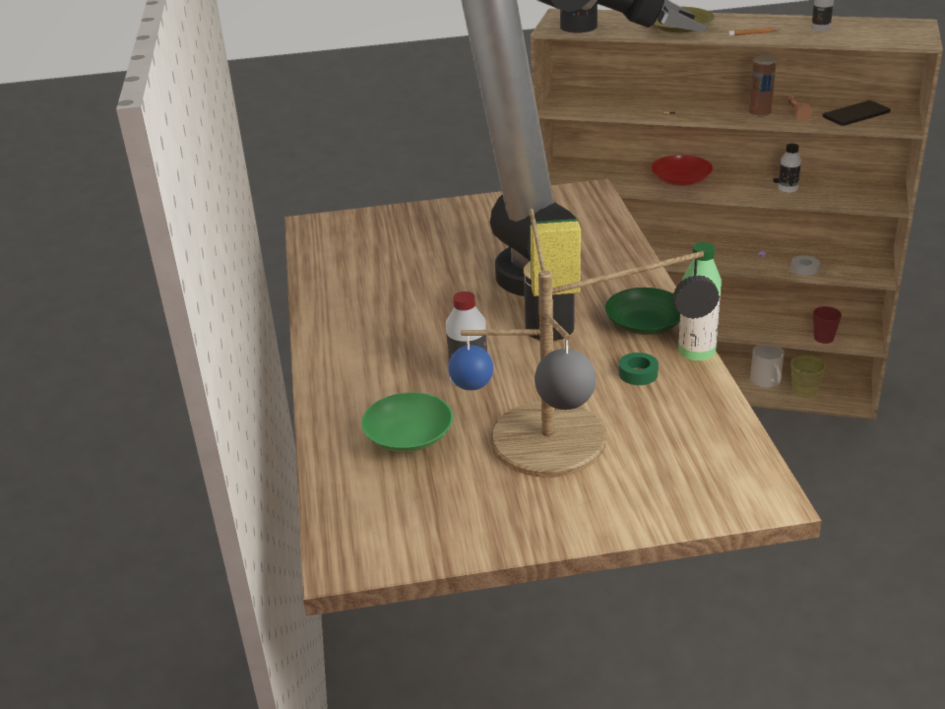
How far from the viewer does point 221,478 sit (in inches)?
45.54

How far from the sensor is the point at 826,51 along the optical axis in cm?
270.2

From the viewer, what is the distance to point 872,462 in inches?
112.01

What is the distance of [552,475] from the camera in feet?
4.680

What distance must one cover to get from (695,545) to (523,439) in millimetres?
268

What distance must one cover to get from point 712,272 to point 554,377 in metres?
0.457

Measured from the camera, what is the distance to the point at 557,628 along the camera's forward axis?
8.013 feet

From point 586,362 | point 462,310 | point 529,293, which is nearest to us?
point 586,362

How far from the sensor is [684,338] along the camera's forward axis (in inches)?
63.85

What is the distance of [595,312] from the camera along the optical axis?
1.752m

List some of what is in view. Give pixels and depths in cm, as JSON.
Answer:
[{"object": "ball", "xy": [565, 379], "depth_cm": 119.7}, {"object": "cap", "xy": [696, 296], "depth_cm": 137.2}]

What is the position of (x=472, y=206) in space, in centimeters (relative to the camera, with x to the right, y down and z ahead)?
(0.1, -27.1, 208.1)

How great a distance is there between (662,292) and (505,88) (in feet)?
1.305

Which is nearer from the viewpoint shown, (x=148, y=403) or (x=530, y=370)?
(x=530, y=370)

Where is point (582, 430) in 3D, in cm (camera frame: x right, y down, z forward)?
(14.4, 10.0, 148.5)

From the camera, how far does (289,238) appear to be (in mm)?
2011

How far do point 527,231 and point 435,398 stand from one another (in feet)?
1.125

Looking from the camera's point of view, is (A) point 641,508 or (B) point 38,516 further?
(B) point 38,516
